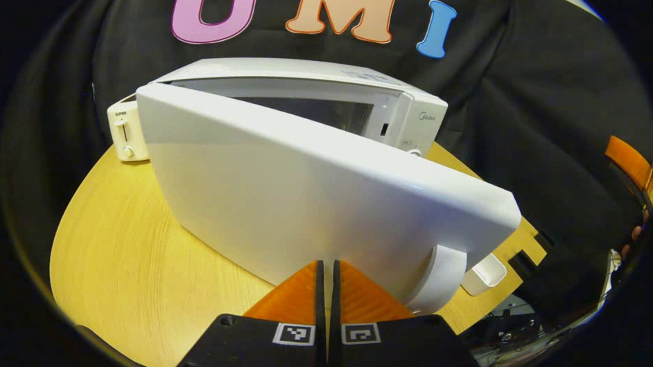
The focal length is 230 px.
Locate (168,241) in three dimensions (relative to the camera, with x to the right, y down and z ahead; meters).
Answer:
(-0.239, 0.104, 0.265)

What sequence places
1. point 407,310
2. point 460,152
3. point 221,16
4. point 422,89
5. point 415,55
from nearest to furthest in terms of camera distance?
point 407,310 < point 221,16 < point 415,55 < point 422,89 < point 460,152

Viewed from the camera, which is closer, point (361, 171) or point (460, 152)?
point (361, 171)

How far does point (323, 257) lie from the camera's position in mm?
155

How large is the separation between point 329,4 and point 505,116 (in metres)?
0.869

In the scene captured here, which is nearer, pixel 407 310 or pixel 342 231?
pixel 407 310

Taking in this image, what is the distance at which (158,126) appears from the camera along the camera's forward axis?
149mm

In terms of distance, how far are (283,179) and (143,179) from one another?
42.6 centimetres

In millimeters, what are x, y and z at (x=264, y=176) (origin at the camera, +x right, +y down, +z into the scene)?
(-37, -5, 128)

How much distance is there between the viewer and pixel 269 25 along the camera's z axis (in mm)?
461

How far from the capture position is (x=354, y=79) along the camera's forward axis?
0.247 metres

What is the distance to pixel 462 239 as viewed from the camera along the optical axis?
0.327 ft

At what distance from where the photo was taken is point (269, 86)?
21.8 cm

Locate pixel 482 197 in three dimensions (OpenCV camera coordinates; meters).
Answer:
(0.079, 0.009, 0.092)

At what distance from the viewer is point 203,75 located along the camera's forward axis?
189 mm

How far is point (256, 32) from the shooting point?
46.6 cm

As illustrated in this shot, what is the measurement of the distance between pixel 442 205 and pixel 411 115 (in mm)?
221

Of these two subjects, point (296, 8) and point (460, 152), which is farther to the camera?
point (460, 152)

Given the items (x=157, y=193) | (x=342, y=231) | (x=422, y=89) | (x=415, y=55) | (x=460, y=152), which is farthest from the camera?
(x=460, y=152)

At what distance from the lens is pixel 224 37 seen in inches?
17.78

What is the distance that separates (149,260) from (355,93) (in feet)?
1.287

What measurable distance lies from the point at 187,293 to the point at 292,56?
0.683 m

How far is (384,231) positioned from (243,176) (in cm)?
9.4
